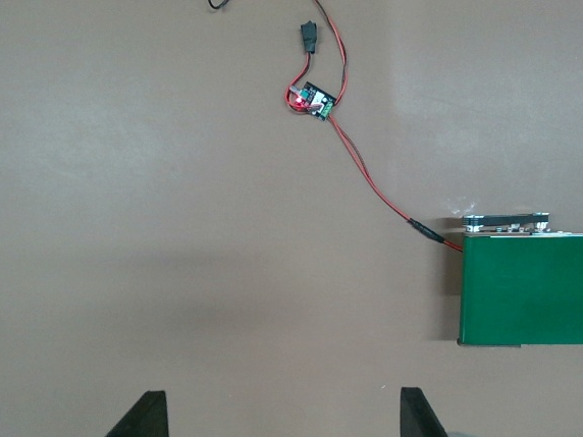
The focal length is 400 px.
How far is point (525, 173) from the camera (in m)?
0.559
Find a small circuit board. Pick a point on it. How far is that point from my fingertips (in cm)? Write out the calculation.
Where the fingertips would meet: at (286, 398), depth ≈ 16.4 cm
Small circuit board: at (311, 94), depth ≈ 54.9 cm
Forward = object depth − fingertip depth = 54.9 − 16.4 = 38.5 cm
Right of the fingertips ≈ 1.1 cm
Down from the fingertips ≈ -27.8 cm
Total distance = √(forward² + right² + down²) = √(38.5² + 1.1² + (-27.8)²) = 47.5 cm
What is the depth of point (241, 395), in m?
0.646
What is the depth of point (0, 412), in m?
0.678
